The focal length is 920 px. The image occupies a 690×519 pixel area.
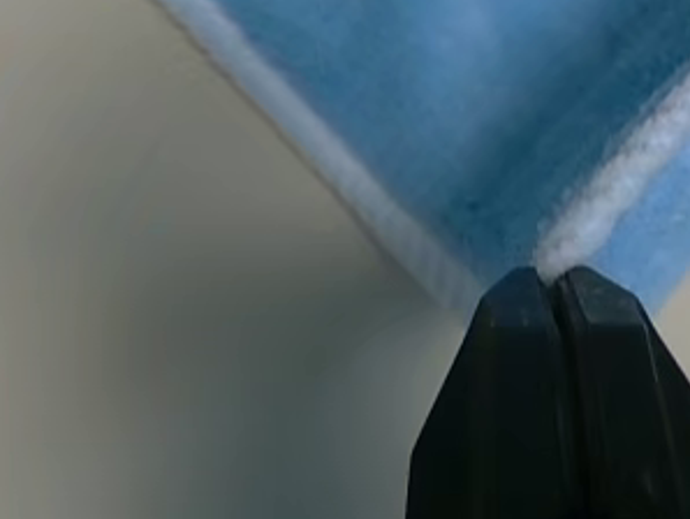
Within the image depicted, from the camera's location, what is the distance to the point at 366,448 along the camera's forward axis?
213 millimetres

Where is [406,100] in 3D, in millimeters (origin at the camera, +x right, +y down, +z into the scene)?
(12, -32, 182)

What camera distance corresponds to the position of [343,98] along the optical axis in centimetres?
18.4

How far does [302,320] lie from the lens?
21.5cm

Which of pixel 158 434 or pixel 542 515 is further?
pixel 158 434

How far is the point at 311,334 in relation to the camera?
0.214 m

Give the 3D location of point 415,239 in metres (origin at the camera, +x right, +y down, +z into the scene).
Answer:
(0.014, -0.004, 0.174)

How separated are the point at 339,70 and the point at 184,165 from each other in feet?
0.168

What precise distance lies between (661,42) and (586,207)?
62 mm

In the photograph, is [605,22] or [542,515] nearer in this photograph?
[542,515]

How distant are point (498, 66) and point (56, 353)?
0.119m

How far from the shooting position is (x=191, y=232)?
8.53 inches

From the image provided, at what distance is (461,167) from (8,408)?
0.117 meters

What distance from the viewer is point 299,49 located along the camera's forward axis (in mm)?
189

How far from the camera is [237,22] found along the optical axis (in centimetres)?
20.1

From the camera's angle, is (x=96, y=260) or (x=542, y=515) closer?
(x=542, y=515)

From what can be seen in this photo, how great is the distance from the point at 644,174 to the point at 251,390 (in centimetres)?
11.4

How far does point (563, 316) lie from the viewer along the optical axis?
102 mm

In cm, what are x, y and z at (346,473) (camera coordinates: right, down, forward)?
(0.1, 4.9, 21.3)

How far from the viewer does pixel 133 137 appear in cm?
21.8

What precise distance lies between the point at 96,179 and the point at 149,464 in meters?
0.066
